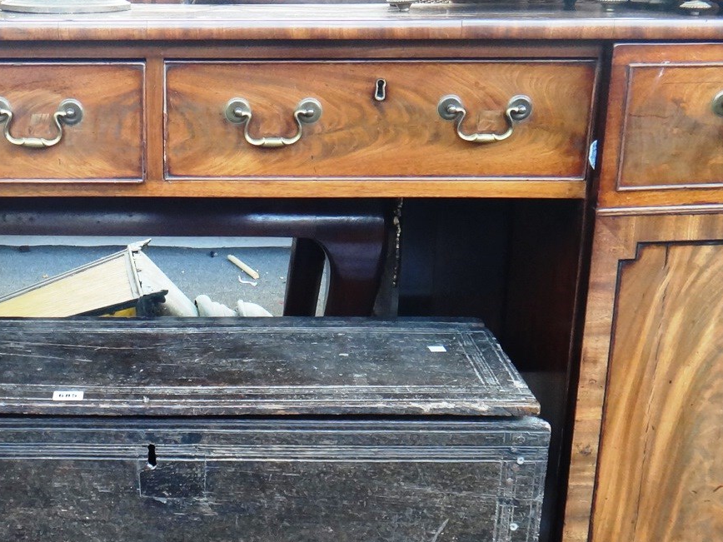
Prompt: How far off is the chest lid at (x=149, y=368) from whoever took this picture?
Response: Depth: 1.7 metres.

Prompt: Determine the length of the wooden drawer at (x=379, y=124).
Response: It comes to about 0.4 metres.

